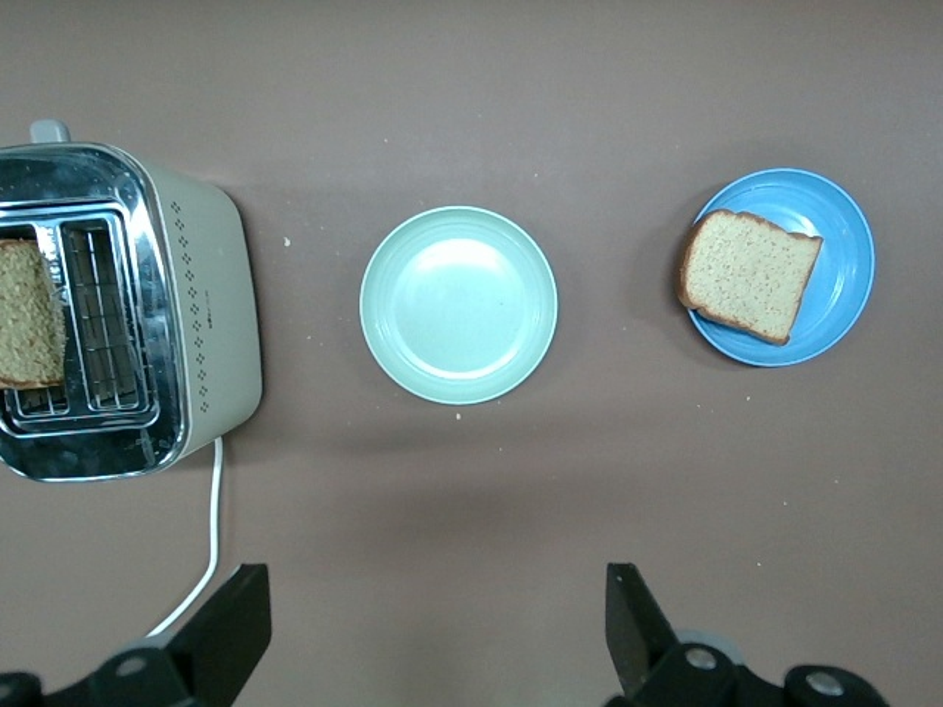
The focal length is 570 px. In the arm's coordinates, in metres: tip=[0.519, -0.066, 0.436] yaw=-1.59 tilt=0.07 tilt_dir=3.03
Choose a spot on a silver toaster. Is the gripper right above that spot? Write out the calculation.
Silver toaster: pixel (205, 324)
Where the gripper would land: (468, 355)
Offset right in the picture ≈ -0.211 m
Offset up in the picture ≈ 0.048 m
Picture right, in the arm's axes = (cos(yaw), sin(yaw)) = (cos(-1.59), sin(-1.59)) = (-0.019, -1.000)
Picture up, in the arm's axes = (-sin(yaw), cos(yaw)) = (1.000, -0.019)
Move = offset right * picture right + offset up * picture up = -0.211 * (-0.019, -1.000) + 0.048 * (1.000, -0.019) = (0.052, 0.210) m
Goal = tip + move = (0.519, -0.066) + (0.052, 0.210) = (0.571, 0.144) m
Distance to move = sqrt(0.052^2 + 0.210^2) = 0.216 m
Lined up (within 0.02 m)? 0.216 >= 0.02, so no
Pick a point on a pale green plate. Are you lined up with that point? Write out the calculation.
Pale green plate: pixel (458, 304)
Where the gripper would land: (468, 355)
Offset right in the picture ≈ -0.009 m
Offset up in the picture ≈ 0.053 m
Picture right, in the arm's axes = (cos(yaw), sin(yaw)) = (cos(-1.59), sin(-1.59)) = (-0.019, -1.000)
Picture up, in the arm's axes = (-sin(yaw), cos(yaw)) = (1.000, -0.019)
Move = offset right * picture right + offset up * picture up = -0.009 * (-0.019, -1.000) + 0.053 * (1.000, -0.019) = (0.053, 0.008) m
Goal = tip + move = (0.519, -0.066) + (0.053, 0.008) = (0.572, -0.058) m
Distance to move = sqrt(0.053^2 + 0.008^2) = 0.054 m
Lined up (within 0.02 m)? 0.054 >= 0.02, so no
